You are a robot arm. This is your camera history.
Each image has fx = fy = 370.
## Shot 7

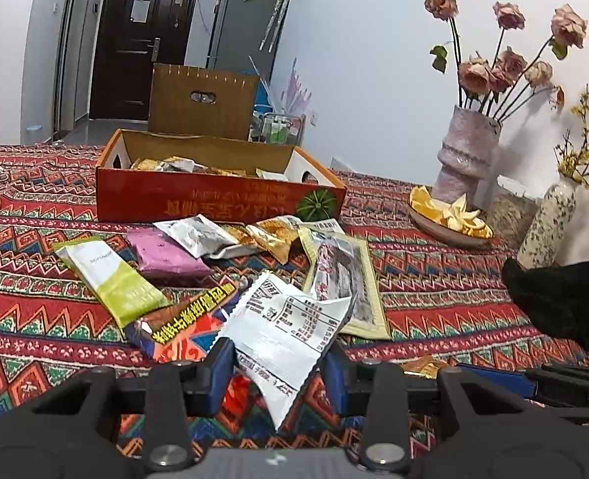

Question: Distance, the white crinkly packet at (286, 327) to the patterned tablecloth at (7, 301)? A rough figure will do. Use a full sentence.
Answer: Taking depth into account, the white crinkly packet at (286, 327) and the patterned tablecloth at (7, 301) are 270 mm apart.

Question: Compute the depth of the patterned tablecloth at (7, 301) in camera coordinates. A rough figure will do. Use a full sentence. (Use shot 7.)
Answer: The photo places the patterned tablecloth at (7, 301) at a depth of 249 mm.

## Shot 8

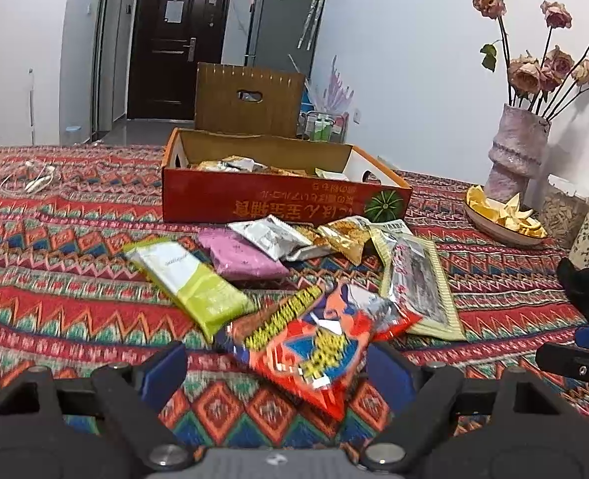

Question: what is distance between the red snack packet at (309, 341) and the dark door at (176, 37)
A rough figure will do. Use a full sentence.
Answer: The estimated distance from the dark door at (176, 37) to the red snack packet at (309, 341) is 4781 mm.

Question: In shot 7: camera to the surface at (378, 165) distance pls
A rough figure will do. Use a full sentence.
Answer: From where the picture was taken, the surface at (378, 165) is about 1405 mm away.

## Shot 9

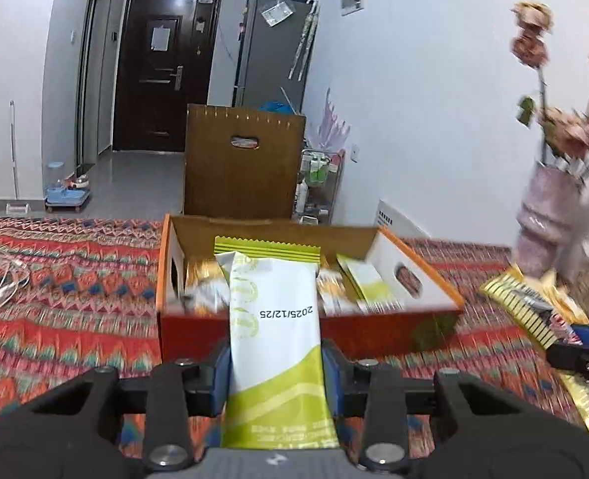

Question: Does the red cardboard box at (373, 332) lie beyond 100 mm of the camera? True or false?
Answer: true

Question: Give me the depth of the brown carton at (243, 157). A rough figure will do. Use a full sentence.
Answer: The distance from the camera to the brown carton at (243, 157) is 1171 mm.

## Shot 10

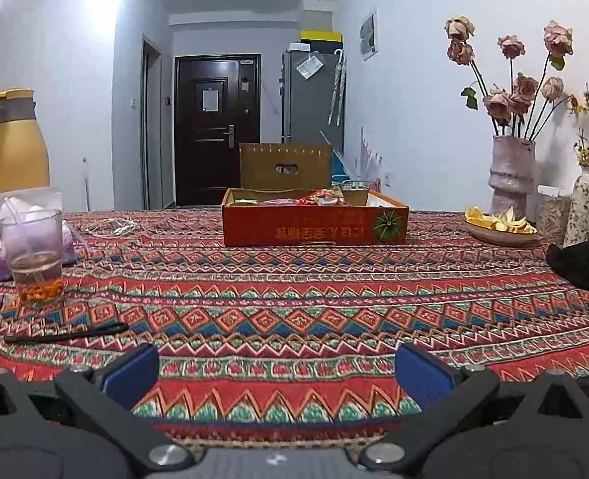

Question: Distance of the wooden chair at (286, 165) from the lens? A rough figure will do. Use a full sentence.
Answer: The range from the camera to the wooden chair at (286, 165) is 1528 mm.

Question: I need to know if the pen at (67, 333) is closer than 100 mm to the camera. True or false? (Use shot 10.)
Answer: false

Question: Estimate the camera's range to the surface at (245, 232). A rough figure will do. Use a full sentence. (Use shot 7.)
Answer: The depth of the surface at (245, 232) is 437 mm.

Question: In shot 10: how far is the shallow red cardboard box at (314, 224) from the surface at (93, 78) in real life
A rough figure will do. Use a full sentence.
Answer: Going straight from the surface at (93, 78) to the shallow red cardboard box at (314, 224) covers 2800 mm.

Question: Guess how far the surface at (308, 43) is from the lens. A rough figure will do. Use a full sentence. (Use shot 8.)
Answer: In camera coordinates, the surface at (308, 43) has a depth of 2822 mm.

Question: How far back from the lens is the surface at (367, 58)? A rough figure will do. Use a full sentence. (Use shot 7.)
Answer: The surface at (367, 58) appears at a camera distance of 1493 mm.

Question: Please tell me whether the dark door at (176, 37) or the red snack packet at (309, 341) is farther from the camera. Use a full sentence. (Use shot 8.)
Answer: Of the dark door at (176, 37) and the red snack packet at (309, 341), the one sitting further away is the dark door.

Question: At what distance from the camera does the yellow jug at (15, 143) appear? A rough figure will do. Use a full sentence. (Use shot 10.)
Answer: From the lens, the yellow jug at (15, 143) is about 509 mm away.

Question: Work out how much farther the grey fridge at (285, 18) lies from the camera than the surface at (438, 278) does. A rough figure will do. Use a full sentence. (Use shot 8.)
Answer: The distance from the camera to the grey fridge at (285, 18) minus the distance to the surface at (438, 278) comes out to 2283 mm.

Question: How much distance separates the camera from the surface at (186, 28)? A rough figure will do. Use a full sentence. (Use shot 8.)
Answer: The camera's distance to the surface at (186, 28) comes out to 3961 mm.

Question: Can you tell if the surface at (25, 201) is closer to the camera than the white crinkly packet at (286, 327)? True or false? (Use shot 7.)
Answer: false

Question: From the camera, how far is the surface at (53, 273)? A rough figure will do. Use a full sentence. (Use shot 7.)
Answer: From the lens, the surface at (53, 273) is about 301 mm away.

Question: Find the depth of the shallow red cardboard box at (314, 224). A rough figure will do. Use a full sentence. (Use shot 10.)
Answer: The photo places the shallow red cardboard box at (314, 224) at a depth of 623 mm.

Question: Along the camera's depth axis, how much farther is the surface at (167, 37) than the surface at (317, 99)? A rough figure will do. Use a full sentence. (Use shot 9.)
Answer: Along the optical axis, the surface at (167, 37) is offset behind the surface at (317, 99) by 1268 mm.

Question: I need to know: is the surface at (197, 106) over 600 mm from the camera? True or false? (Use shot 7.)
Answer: true

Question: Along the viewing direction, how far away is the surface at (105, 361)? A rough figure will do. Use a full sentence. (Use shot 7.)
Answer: The camera sees the surface at (105, 361) at a depth of 233 mm.

